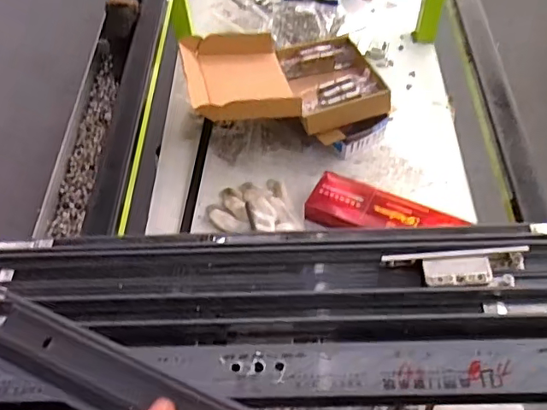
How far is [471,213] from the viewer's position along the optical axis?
0.917 metres

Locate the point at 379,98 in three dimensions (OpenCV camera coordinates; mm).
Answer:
(195, -195, 970)

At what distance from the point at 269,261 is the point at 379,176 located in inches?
18.62

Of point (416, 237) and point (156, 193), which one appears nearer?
point (416, 237)

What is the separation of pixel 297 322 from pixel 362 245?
11.4 cm

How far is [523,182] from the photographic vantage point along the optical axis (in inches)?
27.20

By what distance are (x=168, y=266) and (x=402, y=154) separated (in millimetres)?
588

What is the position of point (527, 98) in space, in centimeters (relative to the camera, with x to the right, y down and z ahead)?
(89.6, -37.5, 186.9)

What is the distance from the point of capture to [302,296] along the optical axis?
58.1 cm

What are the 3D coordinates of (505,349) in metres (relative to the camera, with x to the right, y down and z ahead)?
(0.228, 0.142, 0.521)

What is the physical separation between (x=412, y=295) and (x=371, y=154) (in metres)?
0.510

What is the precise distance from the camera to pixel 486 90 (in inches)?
31.01

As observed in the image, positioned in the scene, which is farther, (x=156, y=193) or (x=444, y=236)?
(x=156, y=193)

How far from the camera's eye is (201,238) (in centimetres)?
63.5

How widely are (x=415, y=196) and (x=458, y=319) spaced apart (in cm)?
42.5

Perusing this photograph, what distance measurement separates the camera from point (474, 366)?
51.2cm

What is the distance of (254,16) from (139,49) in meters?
0.478

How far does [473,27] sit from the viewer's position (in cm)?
85.6

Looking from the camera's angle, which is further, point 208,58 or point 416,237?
point 208,58

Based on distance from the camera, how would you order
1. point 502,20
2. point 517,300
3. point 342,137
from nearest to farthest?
point 517,300 → point 342,137 → point 502,20

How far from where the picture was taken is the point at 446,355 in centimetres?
52.1

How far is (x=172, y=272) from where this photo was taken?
1.965 feet

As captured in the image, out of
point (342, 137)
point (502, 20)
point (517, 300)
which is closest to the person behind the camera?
point (517, 300)
